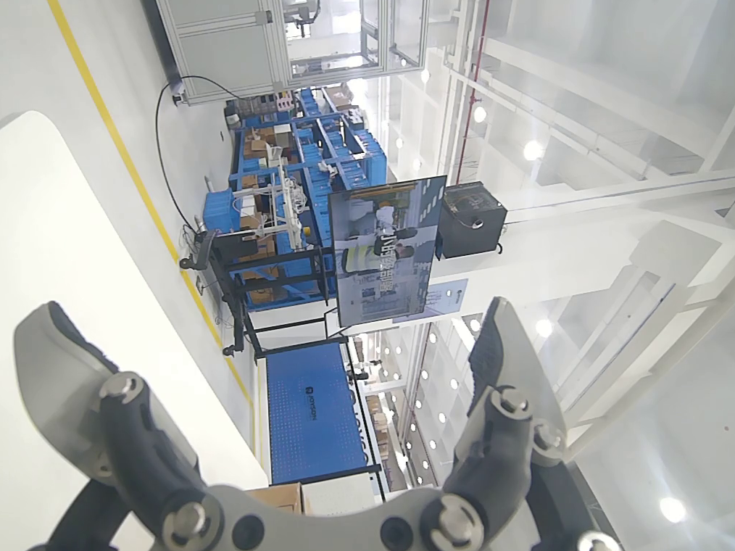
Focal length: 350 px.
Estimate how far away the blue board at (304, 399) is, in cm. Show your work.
Real size: about 144.1 cm
Endpoints: (295, 350), (319, 475)
Size in the image = sqrt((319 - 295)^2 + (475 - 350)^2) = 127 px
Depth = focal length * real size / size in the image = 350 * 144.1 / 127 = 397.1 cm
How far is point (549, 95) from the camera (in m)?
4.181
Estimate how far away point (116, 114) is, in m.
1.696
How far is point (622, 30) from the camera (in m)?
3.318
